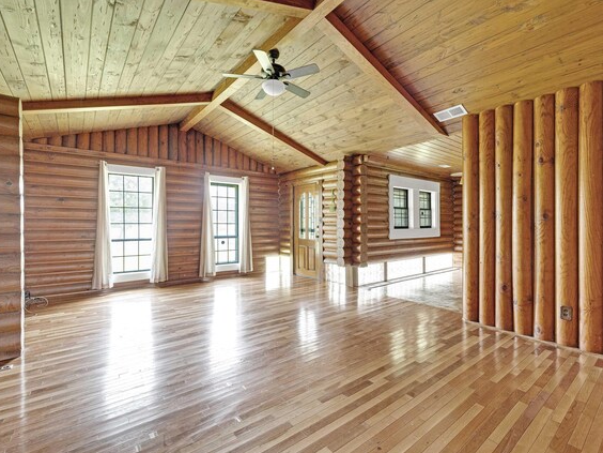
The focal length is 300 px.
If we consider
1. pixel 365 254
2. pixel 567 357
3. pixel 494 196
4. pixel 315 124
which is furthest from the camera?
pixel 365 254

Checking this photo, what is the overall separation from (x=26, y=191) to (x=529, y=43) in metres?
7.74

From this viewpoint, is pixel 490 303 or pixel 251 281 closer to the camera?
pixel 490 303

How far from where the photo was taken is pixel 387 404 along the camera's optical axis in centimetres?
226

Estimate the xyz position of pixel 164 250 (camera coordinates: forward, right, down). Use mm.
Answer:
(6788, -3017, 517)

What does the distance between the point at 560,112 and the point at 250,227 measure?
6.61m

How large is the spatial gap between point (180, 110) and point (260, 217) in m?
3.34

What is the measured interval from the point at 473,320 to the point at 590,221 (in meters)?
1.82

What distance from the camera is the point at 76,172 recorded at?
19.7 ft

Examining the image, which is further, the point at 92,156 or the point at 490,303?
the point at 92,156

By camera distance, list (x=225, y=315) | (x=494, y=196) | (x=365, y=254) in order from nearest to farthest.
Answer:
1. (x=494, y=196)
2. (x=225, y=315)
3. (x=365, y=254)

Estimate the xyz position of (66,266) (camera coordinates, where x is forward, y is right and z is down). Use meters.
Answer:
(5.91, -4.44, 0.75)

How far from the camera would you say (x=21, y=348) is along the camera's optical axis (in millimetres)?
3246

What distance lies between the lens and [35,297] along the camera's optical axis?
5577 millimetres

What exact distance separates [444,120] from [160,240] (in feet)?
19.6

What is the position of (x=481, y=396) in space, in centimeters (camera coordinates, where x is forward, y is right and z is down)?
(234, 142, 134)

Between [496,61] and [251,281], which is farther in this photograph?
[251,281]

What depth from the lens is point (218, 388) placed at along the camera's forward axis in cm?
254

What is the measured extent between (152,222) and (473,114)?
648cm

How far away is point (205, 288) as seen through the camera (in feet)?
21.1

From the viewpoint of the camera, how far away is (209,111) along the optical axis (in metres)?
5.69

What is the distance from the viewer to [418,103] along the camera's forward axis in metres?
4.26

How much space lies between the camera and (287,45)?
3.77 m
